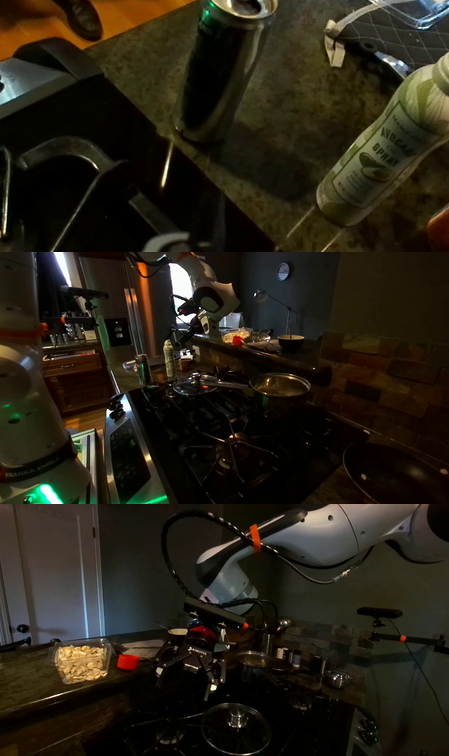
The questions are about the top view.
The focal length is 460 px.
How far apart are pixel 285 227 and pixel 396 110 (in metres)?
0.157

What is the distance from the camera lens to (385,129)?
0.333m

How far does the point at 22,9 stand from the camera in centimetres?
166.5

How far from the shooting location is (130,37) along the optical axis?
50.5 cm

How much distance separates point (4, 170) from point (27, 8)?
148.4 centimetres

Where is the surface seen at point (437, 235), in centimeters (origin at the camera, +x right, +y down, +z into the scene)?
(21.1, 10.9, 43.3)

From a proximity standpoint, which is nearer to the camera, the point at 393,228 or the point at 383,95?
the point at 393,228

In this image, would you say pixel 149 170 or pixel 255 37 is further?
pixel 149 170

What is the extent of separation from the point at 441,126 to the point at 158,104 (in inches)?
10.47

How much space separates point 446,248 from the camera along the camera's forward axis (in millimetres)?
422

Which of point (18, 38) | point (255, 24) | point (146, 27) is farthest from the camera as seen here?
point (18, 38)

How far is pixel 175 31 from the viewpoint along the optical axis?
530 millimetres

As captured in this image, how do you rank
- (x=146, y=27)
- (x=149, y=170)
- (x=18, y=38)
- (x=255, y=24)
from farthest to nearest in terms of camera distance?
1. (x=18, y=38)
2. (x=146, y=27)
3. (x=149, y=170)
4. (x=255, y=24)

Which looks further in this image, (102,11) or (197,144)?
(102,11)

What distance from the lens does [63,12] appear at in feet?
5.586

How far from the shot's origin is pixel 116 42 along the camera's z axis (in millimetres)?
496

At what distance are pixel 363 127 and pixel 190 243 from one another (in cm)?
43.1

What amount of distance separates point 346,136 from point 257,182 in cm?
12.9

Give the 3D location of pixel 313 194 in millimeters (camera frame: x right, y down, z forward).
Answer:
(88, 68, 443)

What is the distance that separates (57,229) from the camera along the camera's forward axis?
0.361 metres

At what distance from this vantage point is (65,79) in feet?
1.455

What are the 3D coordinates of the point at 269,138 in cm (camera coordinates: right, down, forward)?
(4.7, 1.3, 47.1)

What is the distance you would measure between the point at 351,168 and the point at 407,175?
45 mm
